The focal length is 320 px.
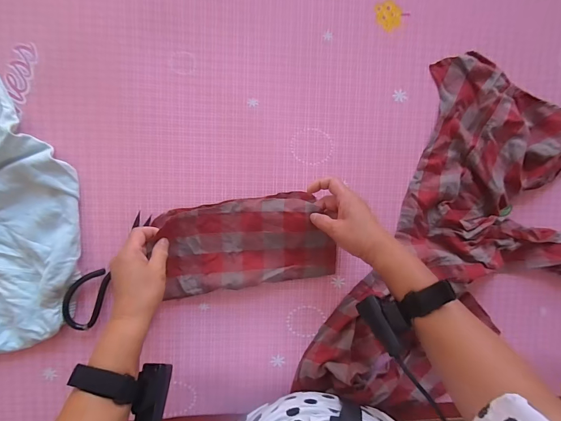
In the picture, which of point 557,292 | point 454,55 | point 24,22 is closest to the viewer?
point 24,22

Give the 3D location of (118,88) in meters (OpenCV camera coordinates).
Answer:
(-0.228, -0.171, 0.446)

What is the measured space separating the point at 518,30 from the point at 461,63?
11.2 cm

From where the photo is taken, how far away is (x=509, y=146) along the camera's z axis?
0.522m

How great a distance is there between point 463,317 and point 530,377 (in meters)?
0.070

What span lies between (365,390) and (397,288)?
224 millimetres

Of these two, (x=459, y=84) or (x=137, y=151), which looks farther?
(x=459, y=84)

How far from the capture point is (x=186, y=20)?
45.5 centimetres

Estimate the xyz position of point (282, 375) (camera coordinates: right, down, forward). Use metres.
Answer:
(0.002, 0.270, 0.515)

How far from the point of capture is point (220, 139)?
47.6 centimetres

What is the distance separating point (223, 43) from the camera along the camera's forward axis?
466mm

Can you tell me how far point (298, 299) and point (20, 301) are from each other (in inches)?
16.16

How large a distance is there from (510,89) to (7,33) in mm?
740

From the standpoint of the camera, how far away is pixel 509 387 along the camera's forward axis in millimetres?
299

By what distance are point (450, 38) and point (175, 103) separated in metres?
0.431

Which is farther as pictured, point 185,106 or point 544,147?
point 544,147

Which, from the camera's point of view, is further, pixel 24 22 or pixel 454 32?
pixel 454 32

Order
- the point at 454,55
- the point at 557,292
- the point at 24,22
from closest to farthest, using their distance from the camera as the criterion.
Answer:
1. the point at 24,22
2. the point at 454,55
3. the point at 557,292

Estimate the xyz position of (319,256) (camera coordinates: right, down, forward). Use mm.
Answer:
(59, 71, 491)

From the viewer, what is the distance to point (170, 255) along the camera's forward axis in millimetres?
461

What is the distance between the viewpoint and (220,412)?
20.15 inches

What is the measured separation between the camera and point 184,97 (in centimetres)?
46.5

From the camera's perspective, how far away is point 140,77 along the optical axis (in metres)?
0.449
